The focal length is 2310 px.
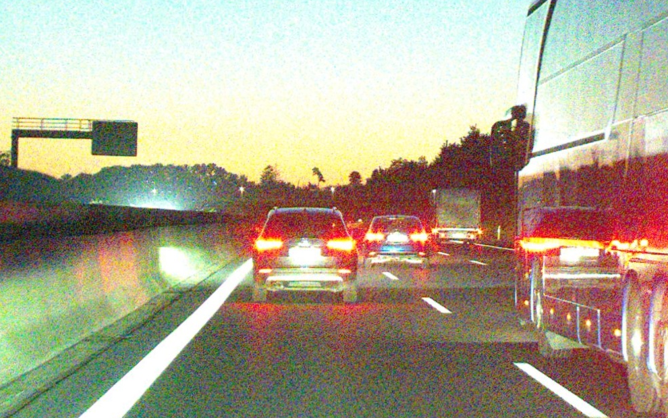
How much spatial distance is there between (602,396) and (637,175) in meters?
1.85

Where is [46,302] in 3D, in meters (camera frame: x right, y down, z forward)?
(-2.91, 0.94, 23.30)

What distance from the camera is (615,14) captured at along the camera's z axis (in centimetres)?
1986

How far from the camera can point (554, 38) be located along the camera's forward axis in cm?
2466

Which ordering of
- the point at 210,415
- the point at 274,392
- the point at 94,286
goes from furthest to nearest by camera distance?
the point at 94,286 > the point at 274,392 > the point at 210,415

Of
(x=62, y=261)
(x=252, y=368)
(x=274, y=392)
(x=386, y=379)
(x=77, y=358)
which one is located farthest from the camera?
(x=62, y=261)

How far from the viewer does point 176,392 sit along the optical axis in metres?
18.8

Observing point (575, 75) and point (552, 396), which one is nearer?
point (552, 396)

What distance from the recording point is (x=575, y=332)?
22798 millimetres

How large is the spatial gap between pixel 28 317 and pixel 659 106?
7.27m

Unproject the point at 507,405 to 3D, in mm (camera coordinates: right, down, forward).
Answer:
(1326, 1491, 17665)

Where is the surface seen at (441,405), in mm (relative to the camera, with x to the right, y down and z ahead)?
(821, 1486, 17607)

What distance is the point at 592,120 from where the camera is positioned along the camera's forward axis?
2120 cm

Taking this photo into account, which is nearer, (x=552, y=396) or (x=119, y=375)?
(x=552, y=396)

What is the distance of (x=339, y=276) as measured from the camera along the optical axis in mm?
36396

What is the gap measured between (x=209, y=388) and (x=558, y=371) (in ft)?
13.1

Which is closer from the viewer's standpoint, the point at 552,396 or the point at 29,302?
the point at 552,396

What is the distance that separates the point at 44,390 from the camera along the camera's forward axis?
62.3 feet

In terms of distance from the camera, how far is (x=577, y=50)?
74.0 ft

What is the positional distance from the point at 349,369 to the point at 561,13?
520 centimetres

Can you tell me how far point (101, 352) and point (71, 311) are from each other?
1.11m

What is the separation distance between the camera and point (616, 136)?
19.5m

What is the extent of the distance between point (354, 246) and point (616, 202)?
17.1m
